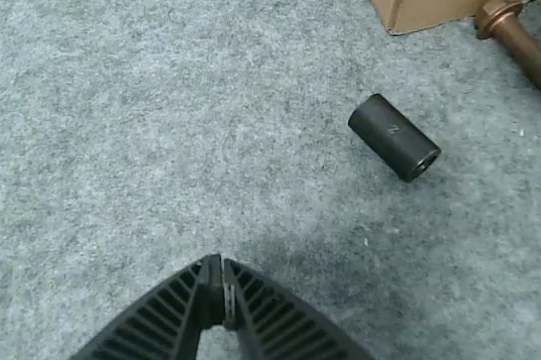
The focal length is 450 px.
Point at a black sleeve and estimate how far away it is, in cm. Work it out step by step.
Location: (395, 138)
Opposite edges: (376, 154), (409, 120)
Span in the image = √((409 − 376)² + (154 − 120)²) = 47 px
Physical span ≈ 1.8 cm
Distance from the camera = focal length × physical span / span in the image = 450 × 1.8 / 47 = 17.2 cm
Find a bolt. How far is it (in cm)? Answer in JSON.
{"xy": [530, 53], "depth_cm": 19.3}
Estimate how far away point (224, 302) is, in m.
0.12
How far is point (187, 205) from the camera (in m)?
0.18
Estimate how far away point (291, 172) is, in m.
0.19
